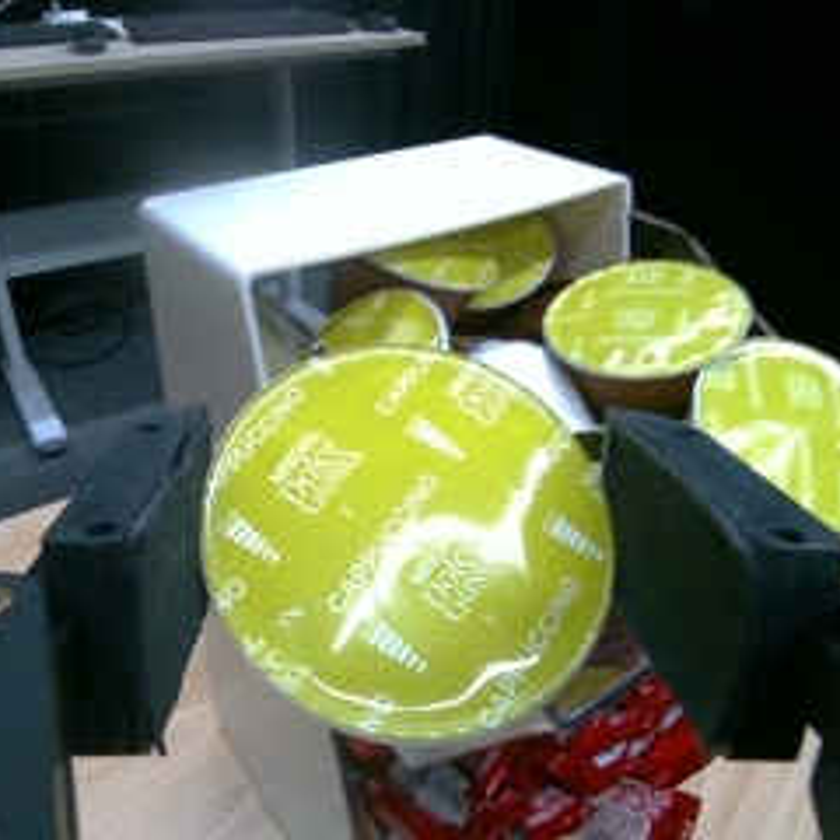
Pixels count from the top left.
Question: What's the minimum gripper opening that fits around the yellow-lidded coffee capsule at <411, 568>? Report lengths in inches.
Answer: Approximately 1.8 inches.

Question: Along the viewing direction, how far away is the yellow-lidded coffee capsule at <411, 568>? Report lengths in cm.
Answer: Approximately 8.1 centimetres.

